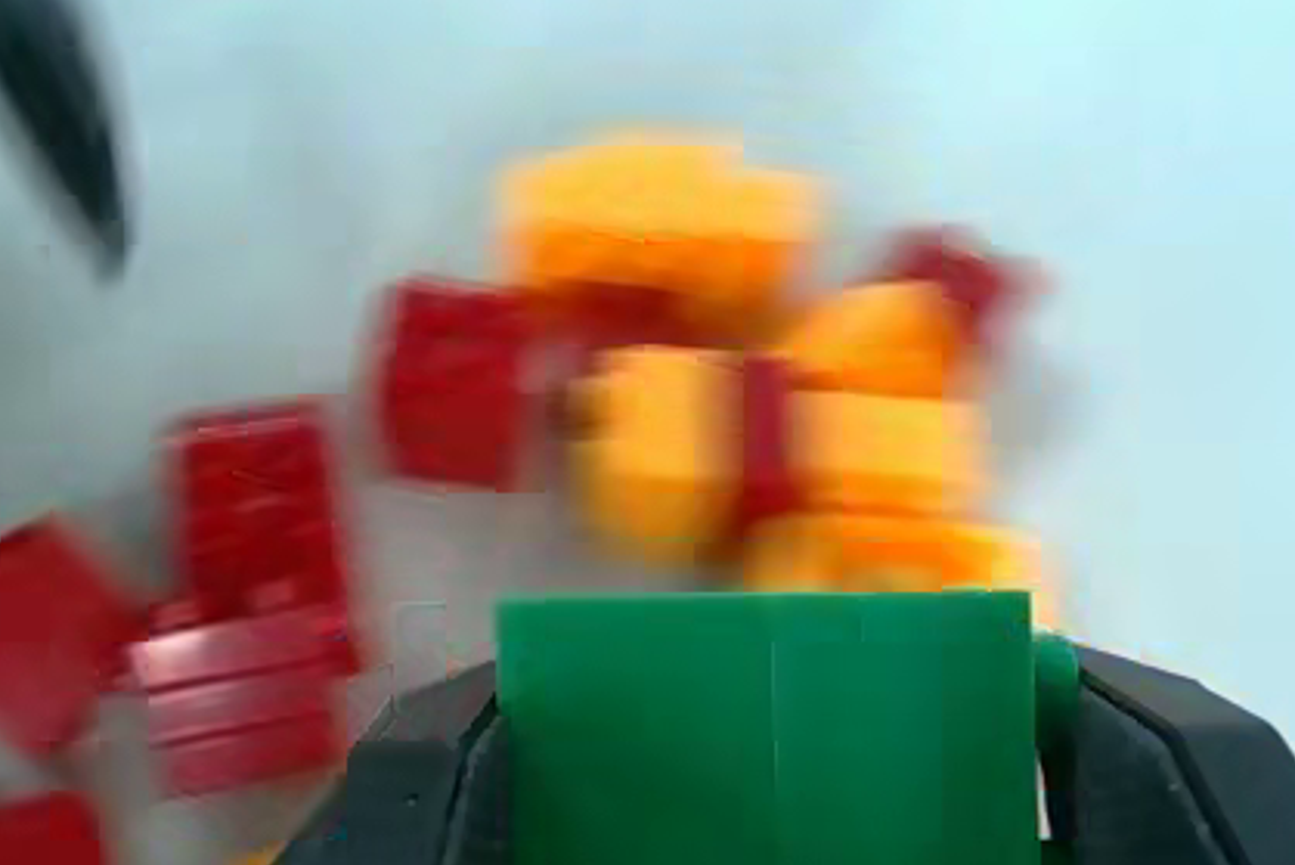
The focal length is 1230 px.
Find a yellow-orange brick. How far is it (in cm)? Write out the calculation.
Location: (658, 444)
Endpoints: (653, 348), (653, 559)
Size in pixels = 559 − 348 = 211 px
Real size ≈ 3.7 cm
Depth = focal length × real size ÷ size in pixels = 1230 × 3.7 ÷ 211 = 21.6 cm
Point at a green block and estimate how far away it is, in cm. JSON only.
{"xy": [782, 847], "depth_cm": 8.9}
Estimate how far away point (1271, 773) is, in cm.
7.3
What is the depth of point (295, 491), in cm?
19.7
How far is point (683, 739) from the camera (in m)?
0.089
